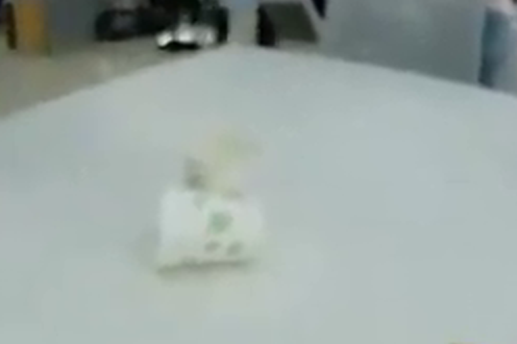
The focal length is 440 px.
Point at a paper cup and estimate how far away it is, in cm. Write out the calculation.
Position in the image: (207, 228)
Edge pixels: (159, 228), (263, 228)
Apparent size = 263 − 159 = 104 px
Physical size ≈ 8.7 cm
Distance from the camera = focal length × physical size ÷ apparent size = 440 × 8.7 ÷ 104 = 36.8 cm
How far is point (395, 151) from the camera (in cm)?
58.7
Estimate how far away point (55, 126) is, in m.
0.712
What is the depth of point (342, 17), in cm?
113.7
